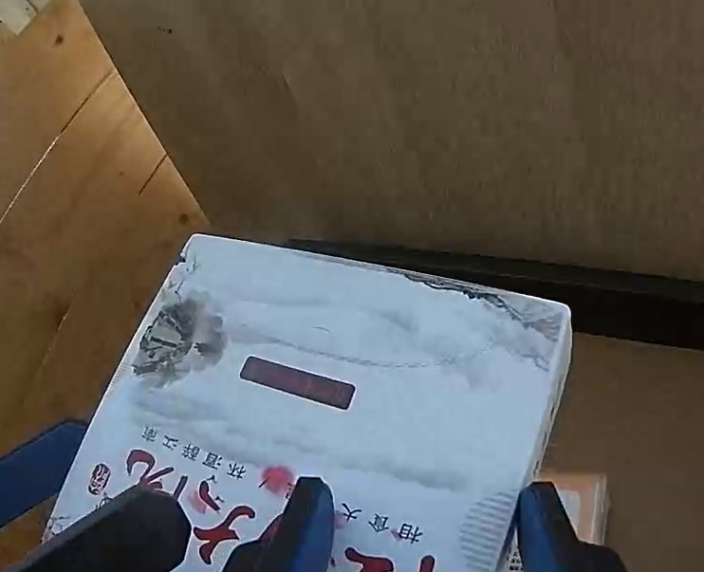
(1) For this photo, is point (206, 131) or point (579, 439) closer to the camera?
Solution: point (579, 439)
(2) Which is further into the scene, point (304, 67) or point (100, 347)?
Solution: point (100, 347)
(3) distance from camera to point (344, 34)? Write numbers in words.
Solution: twenty-nine centimetres
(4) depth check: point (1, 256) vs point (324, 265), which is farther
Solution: point (1, 256)
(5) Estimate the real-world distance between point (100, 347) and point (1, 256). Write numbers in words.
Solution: twelve centimetres
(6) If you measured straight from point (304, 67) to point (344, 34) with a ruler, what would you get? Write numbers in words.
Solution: four centimetres
